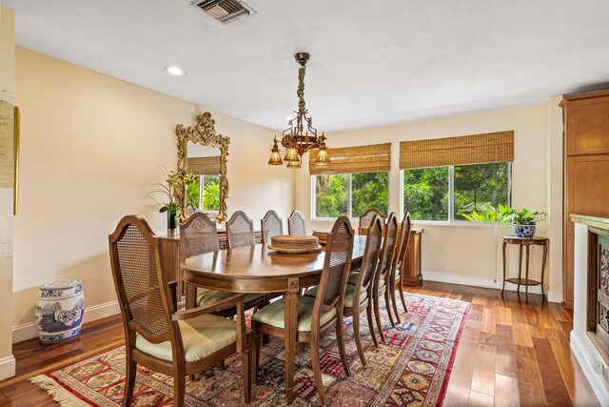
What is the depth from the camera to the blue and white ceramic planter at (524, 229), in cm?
384.2
